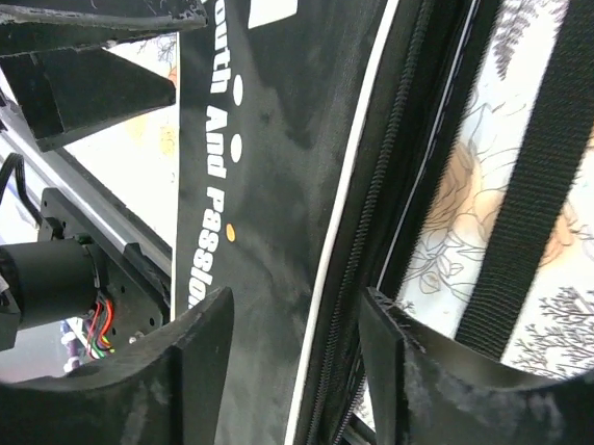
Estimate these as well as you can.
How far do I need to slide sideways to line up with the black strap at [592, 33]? 95 millimeters to the right.
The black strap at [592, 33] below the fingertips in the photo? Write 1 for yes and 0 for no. 0.
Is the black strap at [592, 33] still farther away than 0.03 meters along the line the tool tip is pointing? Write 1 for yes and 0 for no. 1
